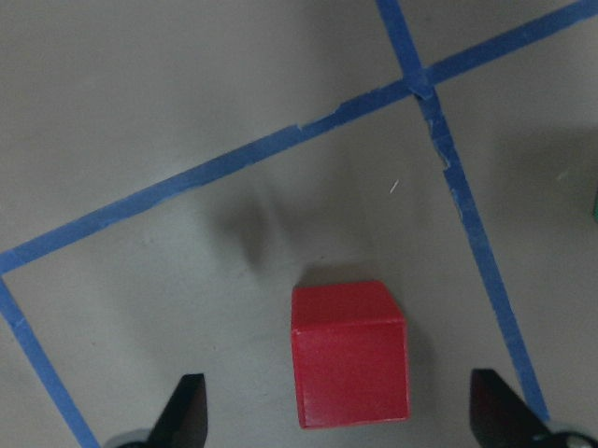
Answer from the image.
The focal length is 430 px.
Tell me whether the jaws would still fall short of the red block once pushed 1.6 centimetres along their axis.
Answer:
yes
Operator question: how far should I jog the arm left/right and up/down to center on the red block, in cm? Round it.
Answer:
right: 1 centimetre / up: 1 centimetre
